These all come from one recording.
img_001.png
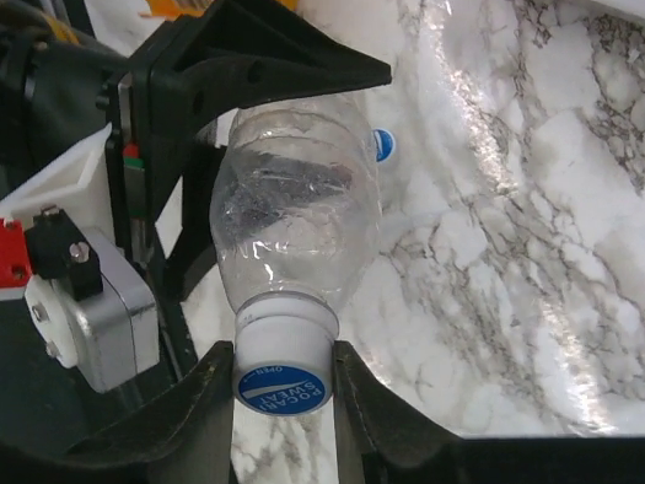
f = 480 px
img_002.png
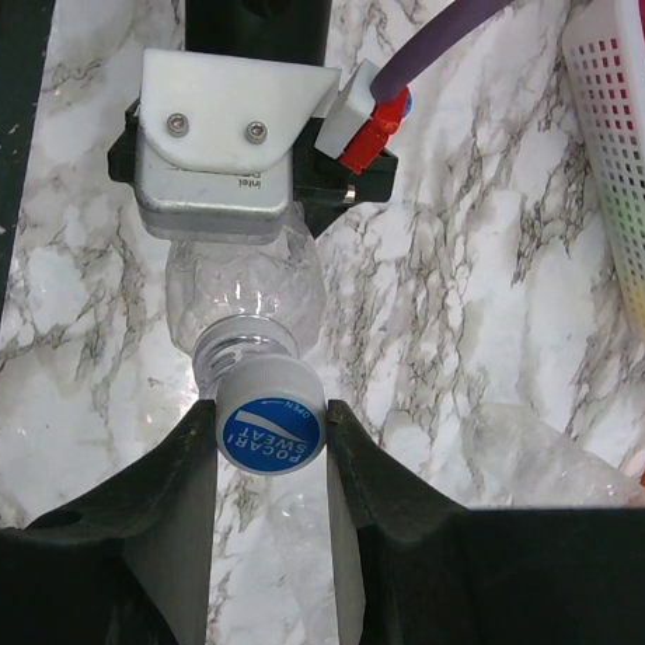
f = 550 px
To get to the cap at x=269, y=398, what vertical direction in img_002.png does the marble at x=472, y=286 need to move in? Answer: down
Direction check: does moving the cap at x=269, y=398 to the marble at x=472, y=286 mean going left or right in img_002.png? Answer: right
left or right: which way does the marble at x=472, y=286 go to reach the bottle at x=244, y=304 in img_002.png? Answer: left
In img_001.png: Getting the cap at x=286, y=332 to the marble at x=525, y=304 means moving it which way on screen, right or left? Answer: right
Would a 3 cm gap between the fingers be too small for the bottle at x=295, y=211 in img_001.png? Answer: Yep.
